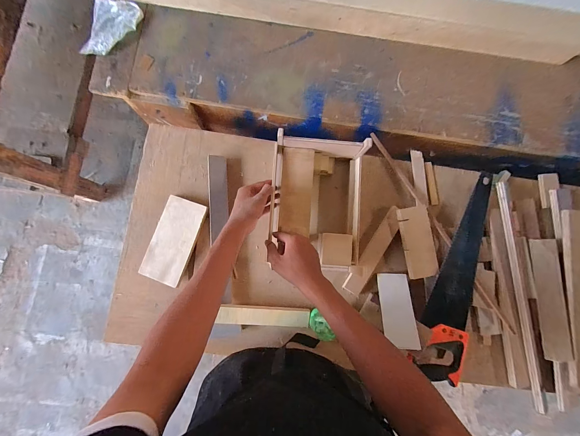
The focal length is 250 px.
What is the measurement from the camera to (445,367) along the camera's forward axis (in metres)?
0.58

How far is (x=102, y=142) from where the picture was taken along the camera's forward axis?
1.33 meters

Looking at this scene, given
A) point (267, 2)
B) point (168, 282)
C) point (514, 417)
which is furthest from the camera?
point (514, 417)

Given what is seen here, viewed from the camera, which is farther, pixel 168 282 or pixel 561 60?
pixel 561 60

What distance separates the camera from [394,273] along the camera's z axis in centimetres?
62.0

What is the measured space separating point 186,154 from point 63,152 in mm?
872

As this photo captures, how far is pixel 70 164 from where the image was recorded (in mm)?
1121

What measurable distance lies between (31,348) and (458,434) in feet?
5.98

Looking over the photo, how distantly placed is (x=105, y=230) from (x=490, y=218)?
167.4cm

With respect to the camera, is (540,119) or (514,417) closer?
(540,119)

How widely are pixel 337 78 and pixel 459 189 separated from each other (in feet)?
1.39

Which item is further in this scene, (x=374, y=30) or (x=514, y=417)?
(x=514, y=417)

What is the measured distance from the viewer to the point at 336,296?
41.7cm

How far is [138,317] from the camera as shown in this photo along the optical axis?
0.56 metres

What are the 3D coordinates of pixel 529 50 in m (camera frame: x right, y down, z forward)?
(0.600, -0.418, 0.633)

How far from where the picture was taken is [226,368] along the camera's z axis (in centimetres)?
47.1

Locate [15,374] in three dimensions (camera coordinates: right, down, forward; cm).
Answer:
(-135.7, 77.3, 124.9)

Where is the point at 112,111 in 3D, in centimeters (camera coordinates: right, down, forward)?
(-93.8, -56.5, 134.2)

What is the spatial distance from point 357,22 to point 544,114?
56.9cm

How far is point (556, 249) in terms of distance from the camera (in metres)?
0.60

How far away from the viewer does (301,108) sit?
2.103 feet

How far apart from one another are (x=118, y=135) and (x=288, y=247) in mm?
1411

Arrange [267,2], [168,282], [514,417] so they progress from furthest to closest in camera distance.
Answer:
1. [514,417]
2. [267,2]
3. [168,282]
